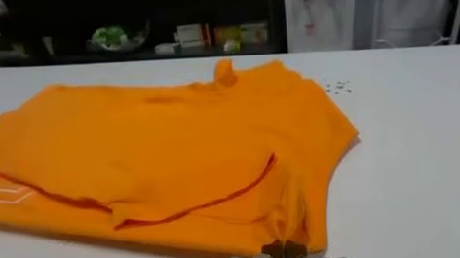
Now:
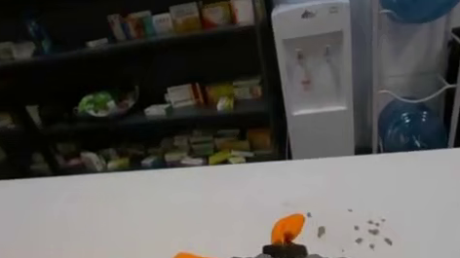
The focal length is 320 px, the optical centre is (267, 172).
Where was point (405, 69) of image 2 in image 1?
[406, 24]
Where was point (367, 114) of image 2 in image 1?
hidden
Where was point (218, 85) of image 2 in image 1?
[226, 27]
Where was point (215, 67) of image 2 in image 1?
[225, 10]
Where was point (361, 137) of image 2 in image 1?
hidden
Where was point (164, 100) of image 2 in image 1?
[173, 39]
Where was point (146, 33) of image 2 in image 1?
out of view
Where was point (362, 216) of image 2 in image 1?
[333, 80]
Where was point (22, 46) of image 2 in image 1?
out of view
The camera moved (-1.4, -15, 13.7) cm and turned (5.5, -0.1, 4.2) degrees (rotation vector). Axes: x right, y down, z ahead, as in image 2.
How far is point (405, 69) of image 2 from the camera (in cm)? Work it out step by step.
In image 1: (406, 24)
Lens distortion: small
With the camera's turn undone = (406, 24) rotated by (-5.5, 0.1, -4.2) degrees = (391, 50)
Disparity in y = 50 - 69 = -19 px
Pixels from centre = 50 - 172 = -122 px
Depth = (focal length × move down - pixels from centre × move ahead) / disparity = (320 × (-15) - (-122) × 13.7) / (-19) = (-4800 - (-1671.4)) / (-19) = -3128.6 / (-19) = 164.7 cm
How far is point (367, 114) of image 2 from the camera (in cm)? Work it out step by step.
In image 1: hidden, so can't triangulate
Depth ≈ 177.6 cm
